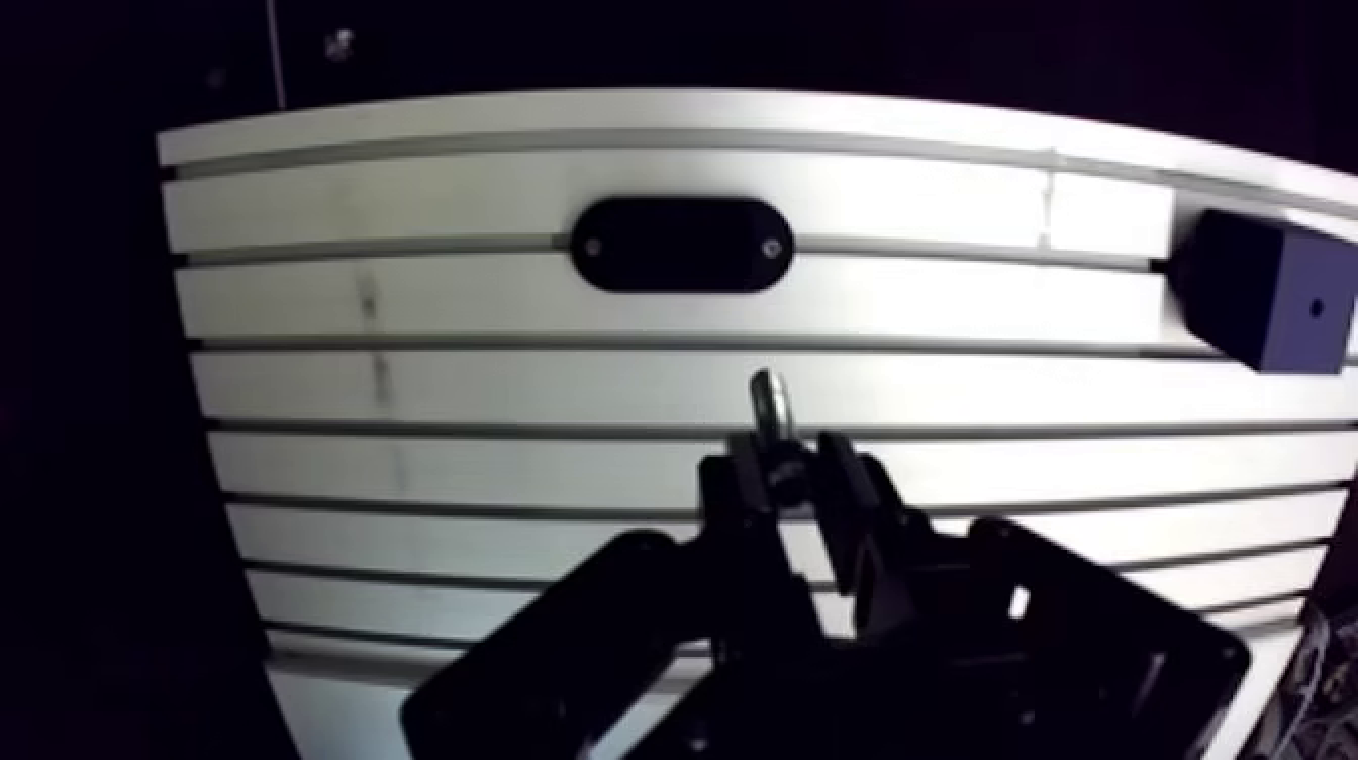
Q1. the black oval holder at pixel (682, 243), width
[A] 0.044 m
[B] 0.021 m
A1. A

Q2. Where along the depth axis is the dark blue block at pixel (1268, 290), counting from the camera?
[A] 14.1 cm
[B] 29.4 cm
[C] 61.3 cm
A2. B

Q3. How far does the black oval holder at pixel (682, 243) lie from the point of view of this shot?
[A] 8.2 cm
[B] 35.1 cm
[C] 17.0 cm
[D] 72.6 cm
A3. B

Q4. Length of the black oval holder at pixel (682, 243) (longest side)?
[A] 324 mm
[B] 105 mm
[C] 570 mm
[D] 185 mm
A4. B

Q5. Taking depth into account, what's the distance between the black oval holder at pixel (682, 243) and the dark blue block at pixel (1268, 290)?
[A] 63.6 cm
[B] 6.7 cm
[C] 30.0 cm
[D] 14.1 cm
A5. C

